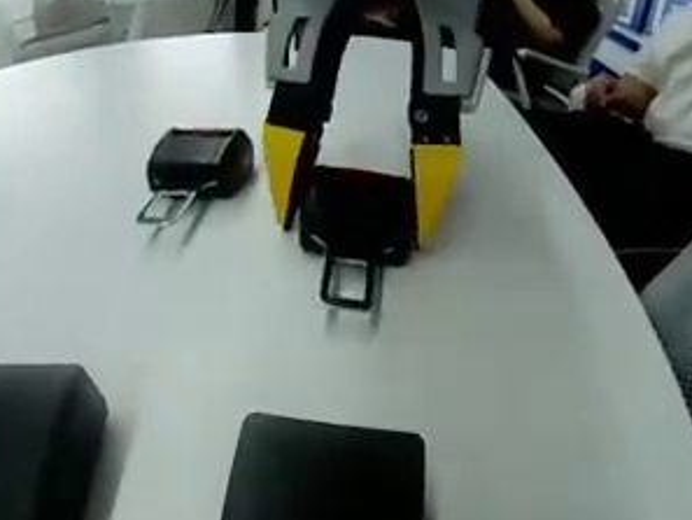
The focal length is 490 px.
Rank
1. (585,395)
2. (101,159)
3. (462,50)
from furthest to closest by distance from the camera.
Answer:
(101,159) > (462,50) > (585,395)

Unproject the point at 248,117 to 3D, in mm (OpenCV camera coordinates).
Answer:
(-68, -107, 353)

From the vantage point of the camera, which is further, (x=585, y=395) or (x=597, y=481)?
(x=585, y=395)

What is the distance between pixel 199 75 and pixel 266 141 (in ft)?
0.862

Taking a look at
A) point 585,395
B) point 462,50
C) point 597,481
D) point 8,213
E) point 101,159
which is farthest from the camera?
point 101,159

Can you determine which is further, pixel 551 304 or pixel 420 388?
pixel 551 304

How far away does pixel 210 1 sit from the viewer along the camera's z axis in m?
1.846

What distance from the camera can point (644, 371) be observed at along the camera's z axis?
0.194 meters

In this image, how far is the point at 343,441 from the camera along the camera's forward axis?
116 mm

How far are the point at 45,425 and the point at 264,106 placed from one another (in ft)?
1.018

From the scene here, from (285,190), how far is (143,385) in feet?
0.375

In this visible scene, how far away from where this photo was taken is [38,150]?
1.027 feet

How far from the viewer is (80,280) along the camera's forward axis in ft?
0.658

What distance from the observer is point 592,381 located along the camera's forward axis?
185mm

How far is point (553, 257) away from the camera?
0.821 feet

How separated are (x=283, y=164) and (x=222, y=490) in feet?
0.494

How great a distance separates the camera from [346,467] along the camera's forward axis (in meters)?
0.109

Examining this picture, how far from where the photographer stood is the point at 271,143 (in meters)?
0.231

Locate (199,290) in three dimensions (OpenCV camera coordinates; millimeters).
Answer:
(-61, 11, 200)

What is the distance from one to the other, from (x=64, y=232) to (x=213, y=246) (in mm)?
85

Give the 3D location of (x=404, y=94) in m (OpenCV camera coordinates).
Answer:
(0.053, -0.149, 0.425)

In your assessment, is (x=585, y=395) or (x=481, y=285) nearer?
(x=585, y=395)

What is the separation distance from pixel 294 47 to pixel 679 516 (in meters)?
0.260
